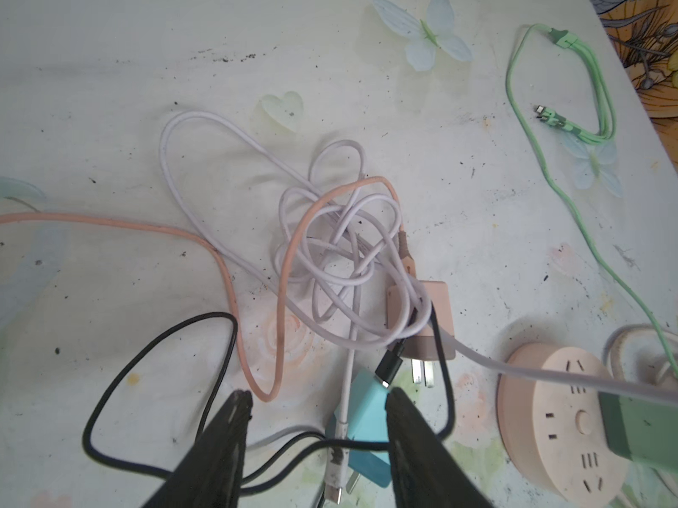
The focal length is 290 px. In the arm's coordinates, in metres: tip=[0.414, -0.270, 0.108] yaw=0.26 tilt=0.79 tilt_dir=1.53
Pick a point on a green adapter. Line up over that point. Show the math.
Green adapter: at (657, 448)
Spot straight below the gripper: (278, 376)
Gap right in the image ≈ 0.247 m
Gap up in the image ≈ -0.047 m
Image right, in the arm's axes = (cos(yaw), sin(yaw)) = (cos(0.26), sin(0.26)) = (0.966, 0.257)
Image up, in the arm's axes = (-sin(yaw), cos(yaw)) = (-0.257, 0.966)
Move = gap right * image right + gap up * image up = 0.247 * (0.966, 0.257) + (-0.047) * (-0.257, 0.966) = (0.251, 0.018) m
Target = tip + move = (0.414, -0.270) + (0.251, 0.018) = (0.665, -0.252) m
Distance to move = sqrt(0.251^2 + 0.018^2) = 0.252 m
Lined up before the move (within 0.02 m)? 0.252 >= 0.02, so no
